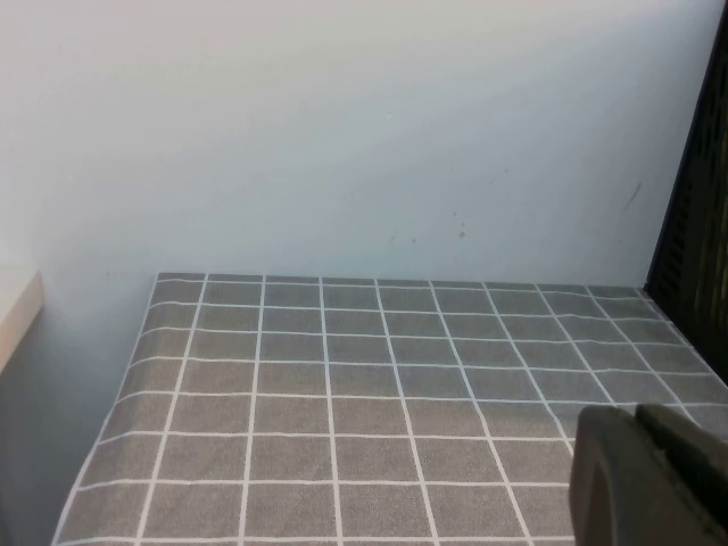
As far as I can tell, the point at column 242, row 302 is 0.53 m from the camera.
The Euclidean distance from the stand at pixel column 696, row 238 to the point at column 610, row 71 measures 0.15 m.
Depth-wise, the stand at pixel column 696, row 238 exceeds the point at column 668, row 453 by 0.45 m.
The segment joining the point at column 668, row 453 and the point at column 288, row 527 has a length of 0.27 m.
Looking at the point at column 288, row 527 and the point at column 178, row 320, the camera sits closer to the point at column 288, row 527.
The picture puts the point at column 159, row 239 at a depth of 0.54 m.
